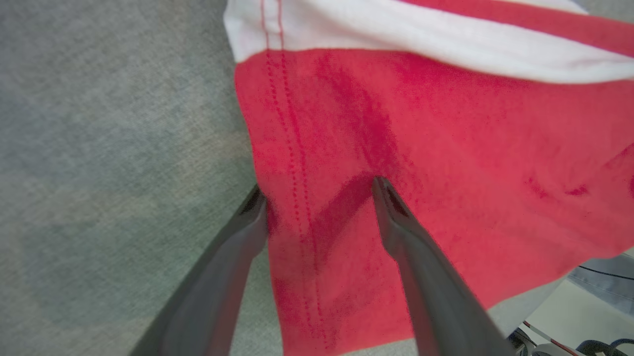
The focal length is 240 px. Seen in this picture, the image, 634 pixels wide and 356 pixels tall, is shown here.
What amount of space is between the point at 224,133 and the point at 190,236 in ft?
0.140

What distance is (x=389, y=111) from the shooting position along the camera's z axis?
0.337 ft

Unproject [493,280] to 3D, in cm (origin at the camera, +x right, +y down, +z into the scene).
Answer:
(12.6, 8.0, 16.8)

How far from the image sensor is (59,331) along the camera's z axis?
0.086 meters

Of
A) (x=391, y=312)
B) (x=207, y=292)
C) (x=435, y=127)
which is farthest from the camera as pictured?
(x=391, y=312)

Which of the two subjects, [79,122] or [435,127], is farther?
[435,127]

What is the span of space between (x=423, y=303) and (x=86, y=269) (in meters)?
0.115

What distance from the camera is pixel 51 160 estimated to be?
0.075m

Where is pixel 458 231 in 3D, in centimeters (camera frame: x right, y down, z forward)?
(8.6, 3.8, 14.6)

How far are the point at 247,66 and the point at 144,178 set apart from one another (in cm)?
5.5

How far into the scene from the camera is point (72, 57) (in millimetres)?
72

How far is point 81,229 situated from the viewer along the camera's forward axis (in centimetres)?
8.2

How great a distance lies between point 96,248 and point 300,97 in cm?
9.3

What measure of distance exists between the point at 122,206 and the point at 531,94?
210 mm

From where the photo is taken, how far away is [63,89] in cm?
7.3

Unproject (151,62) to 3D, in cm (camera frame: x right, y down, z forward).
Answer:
(-5.6, -3.6, 7.9)

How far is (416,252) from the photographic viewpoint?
69mm

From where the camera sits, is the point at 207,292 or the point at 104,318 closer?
the point at 207,292

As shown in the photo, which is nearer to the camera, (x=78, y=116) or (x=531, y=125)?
(x=78, y=116)

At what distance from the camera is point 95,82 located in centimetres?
7.5

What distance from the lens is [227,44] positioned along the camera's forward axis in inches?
3.37

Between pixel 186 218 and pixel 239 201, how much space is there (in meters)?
0.020

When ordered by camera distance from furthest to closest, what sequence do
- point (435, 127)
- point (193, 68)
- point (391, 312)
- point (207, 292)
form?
1. point (391, 312)
2. point (435, 127)
3. point (193, 68)
4. point (207, 292)
